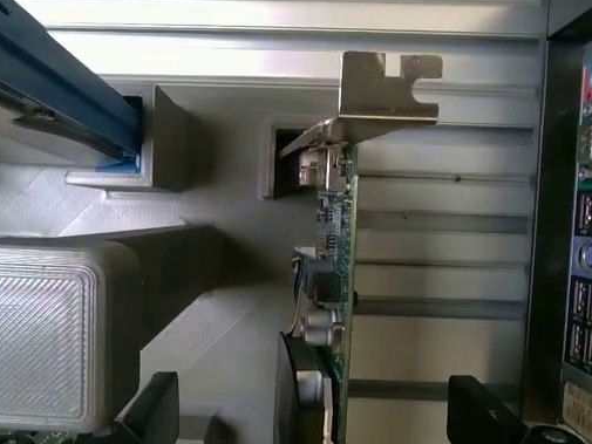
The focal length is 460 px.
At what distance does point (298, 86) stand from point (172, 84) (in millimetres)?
57

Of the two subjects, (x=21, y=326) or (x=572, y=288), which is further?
(x=572, y=288)

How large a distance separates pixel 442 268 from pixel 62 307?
181mm

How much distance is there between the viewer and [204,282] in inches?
7.46

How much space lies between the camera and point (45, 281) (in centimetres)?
6.5

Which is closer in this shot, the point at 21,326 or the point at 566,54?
the point at 21,326

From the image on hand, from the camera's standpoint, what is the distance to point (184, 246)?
150 mm

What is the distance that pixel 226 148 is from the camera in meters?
0.208

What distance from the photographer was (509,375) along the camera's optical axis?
214 millimetres

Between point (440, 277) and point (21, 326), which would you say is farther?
point (440, 277)

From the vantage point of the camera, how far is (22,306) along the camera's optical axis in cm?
6.5

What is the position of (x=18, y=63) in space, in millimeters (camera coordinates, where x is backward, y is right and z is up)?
(-92, -57, 32)

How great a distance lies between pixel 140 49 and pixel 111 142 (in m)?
0.084

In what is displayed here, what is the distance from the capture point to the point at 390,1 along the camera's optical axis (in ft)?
0.698

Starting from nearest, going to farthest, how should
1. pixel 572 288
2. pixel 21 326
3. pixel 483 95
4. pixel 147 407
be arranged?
pixel 21 326
pixel 147 407
pixel 572 288
pixel 483 95

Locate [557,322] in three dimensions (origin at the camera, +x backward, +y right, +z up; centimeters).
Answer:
(-19.6, 10.9, -4.2)

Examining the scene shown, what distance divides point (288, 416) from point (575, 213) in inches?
5.64

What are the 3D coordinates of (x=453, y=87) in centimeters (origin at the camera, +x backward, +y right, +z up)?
(-21.4, 7.1, 6.1)

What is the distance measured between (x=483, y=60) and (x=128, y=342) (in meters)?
0.201

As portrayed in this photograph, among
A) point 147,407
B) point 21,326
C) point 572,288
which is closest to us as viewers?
point 21,326

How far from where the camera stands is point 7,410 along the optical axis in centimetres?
6.5

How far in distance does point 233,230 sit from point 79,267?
0.141 meters

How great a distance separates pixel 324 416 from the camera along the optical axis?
0.431 feet
